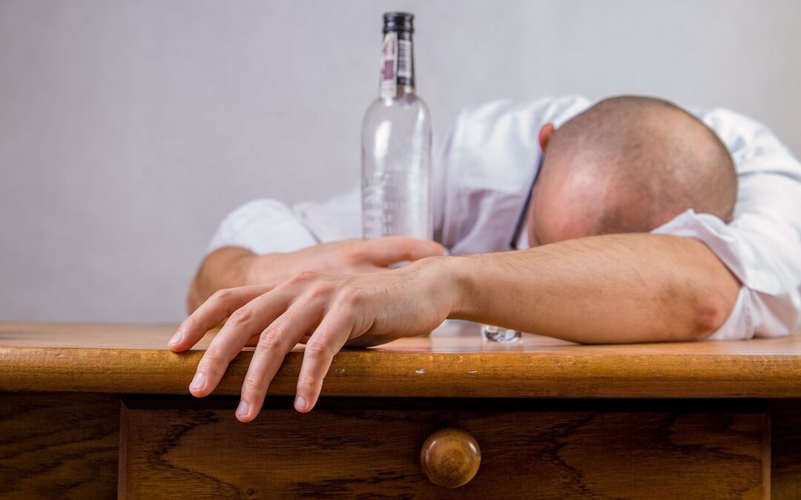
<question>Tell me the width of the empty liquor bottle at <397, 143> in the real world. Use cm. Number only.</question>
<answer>7</answer>
